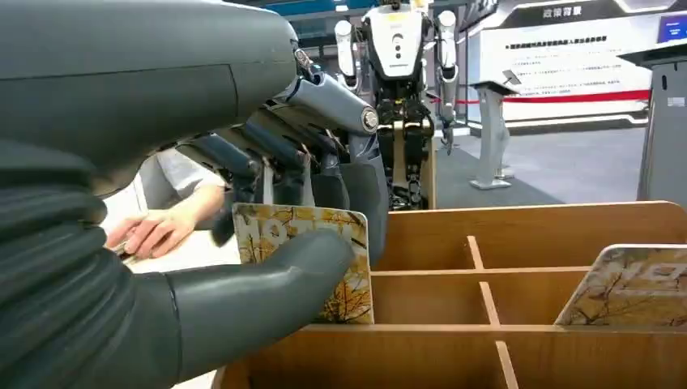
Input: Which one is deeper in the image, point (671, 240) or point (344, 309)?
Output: In this photo, of point (344, 309) and point (671, 240), the more distant one is point (671, 240).
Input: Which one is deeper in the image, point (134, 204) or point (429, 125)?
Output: In this photo, of point (429, 125) and point (134, 204), the more distant one is point (429, 125).
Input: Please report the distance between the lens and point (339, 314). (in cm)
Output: Judging by eye, point (339, 314) is 12.9 cm from the camera.
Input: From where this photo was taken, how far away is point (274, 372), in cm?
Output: Point (274, 372) is at a depth of 13.9 cm.
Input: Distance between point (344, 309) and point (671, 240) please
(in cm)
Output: distance from point (344, 309) to point (671, 240) is roughly 15.1 cm
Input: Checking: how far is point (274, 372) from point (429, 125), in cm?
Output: The distance separating point (274, 372) and point (429, 125) is roughly 218.9 cm.
